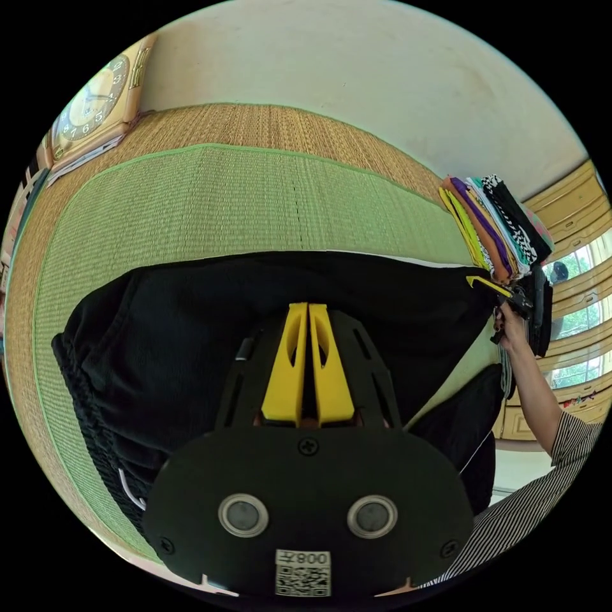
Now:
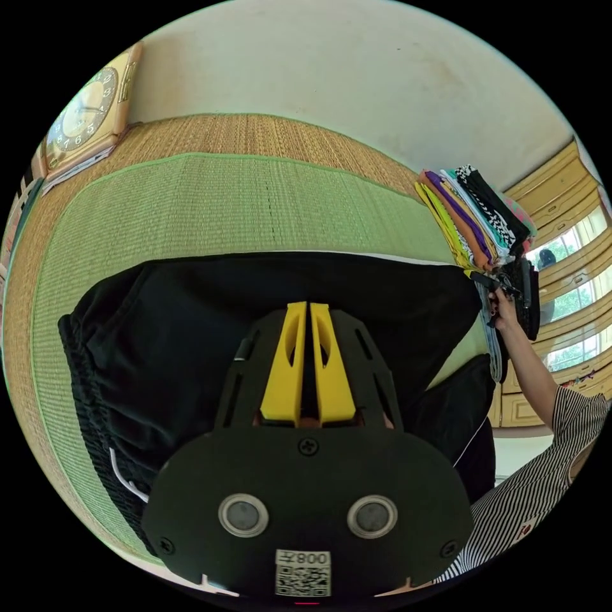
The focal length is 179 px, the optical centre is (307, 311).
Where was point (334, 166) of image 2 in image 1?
[363, 167]
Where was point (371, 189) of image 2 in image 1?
[399, 194]
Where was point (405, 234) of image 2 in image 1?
[432, 245]
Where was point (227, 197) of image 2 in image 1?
[250, 196]
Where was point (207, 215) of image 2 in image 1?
[227, 216]
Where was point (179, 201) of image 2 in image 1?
[195, 198]
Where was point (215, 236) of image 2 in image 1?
[237, 242]
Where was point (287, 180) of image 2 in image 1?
[316, 180]
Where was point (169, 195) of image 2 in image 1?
[183, 191]
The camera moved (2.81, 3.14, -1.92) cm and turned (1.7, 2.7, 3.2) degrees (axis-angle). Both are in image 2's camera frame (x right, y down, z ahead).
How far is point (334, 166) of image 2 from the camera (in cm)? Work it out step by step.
In image 1: (363, 167)
Lens distortion: too large to triangulate
Depth ≈ 36.6 cm
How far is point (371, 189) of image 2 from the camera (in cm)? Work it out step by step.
In image 1: (399, 194)
Lens distortion: too large to triangulate
Depth ≈ 39.7 cm
